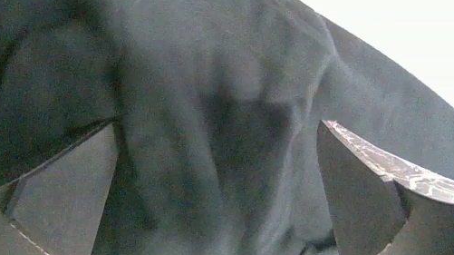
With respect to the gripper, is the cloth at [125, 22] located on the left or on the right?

left

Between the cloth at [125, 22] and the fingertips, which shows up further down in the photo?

the fingertips

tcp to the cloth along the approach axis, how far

2.5 cm

